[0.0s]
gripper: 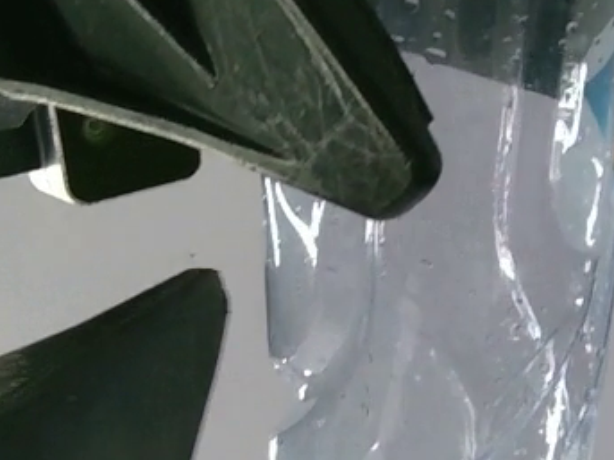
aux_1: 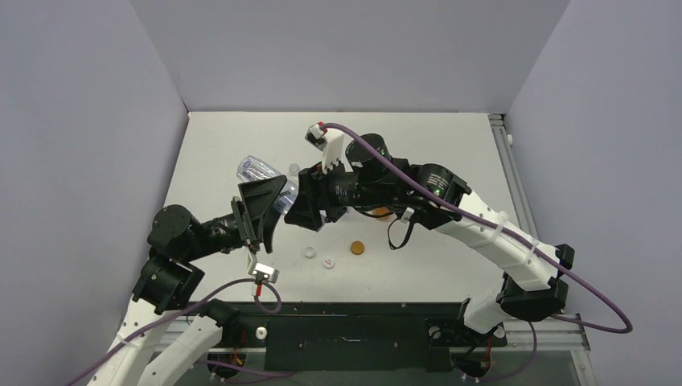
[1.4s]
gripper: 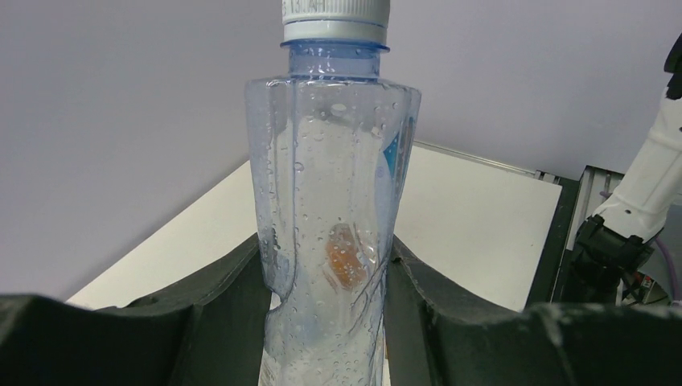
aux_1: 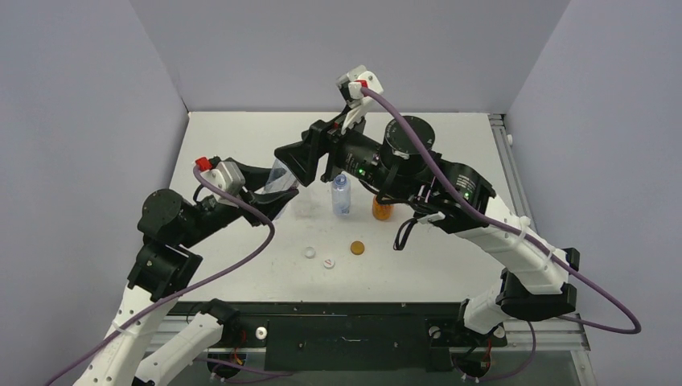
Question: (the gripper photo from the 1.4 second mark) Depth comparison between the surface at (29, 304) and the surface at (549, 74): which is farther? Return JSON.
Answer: {"answer": "surface at (549, 74)"}

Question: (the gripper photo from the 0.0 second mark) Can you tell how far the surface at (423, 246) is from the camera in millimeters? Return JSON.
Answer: {"answer_mm": 130}

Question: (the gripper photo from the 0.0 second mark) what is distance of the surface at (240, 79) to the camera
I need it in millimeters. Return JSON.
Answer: {"answer_mm": 102}

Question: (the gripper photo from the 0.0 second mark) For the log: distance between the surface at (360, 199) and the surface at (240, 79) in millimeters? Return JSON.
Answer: {"answer_mm": 23}

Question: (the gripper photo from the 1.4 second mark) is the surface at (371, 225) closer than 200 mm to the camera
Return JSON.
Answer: {"answer": true}

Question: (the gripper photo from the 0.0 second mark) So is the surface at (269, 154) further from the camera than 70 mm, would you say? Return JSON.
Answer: {"answer": true}

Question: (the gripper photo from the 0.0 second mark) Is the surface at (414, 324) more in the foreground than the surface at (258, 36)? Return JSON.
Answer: {"answer": false}

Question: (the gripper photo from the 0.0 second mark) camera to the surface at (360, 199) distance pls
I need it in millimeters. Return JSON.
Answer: {"answer_mm": 93}

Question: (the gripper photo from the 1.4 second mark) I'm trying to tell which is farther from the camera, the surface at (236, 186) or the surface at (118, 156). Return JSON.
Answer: {"answer": "surface at (236, 186)"}

